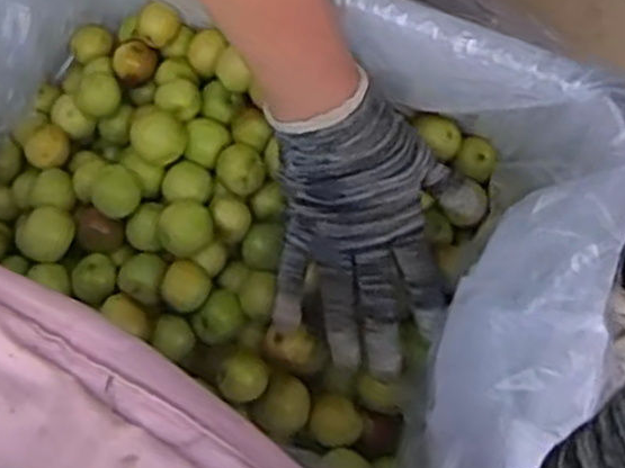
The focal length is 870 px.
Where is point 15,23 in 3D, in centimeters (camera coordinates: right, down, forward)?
(-18.7, -13.2, 51.6)

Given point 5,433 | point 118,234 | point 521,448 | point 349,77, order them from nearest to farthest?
point 5,433 < point 521,448 < point 349,77 < point 118,234

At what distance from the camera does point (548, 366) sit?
434 millimetres

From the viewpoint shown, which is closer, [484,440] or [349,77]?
[484,440]

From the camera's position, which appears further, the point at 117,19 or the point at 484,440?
the point at 117,19

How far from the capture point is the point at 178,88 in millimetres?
576

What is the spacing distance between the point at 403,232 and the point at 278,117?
0.097 metres

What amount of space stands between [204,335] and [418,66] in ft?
0.692

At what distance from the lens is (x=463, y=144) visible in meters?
0.579

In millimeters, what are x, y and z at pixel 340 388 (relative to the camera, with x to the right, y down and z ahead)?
(15, 95, 571)

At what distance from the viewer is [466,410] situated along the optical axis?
447 millimetres

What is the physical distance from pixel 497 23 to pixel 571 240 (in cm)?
15.6

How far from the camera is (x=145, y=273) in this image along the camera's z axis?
552 millimetres

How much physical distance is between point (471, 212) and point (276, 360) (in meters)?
0.147

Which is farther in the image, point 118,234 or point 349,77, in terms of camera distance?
point 118,234

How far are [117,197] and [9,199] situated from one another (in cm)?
12.0

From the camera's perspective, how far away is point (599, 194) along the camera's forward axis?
45.2cm

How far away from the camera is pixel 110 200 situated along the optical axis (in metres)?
0.545

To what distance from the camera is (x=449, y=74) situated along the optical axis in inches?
19.56

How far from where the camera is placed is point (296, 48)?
1.410 ft

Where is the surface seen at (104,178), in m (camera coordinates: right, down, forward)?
(-0.135, -0.036, 0.548)

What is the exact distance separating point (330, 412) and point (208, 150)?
0.585ft

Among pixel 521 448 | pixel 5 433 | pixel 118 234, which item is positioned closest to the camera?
pixel 5 433
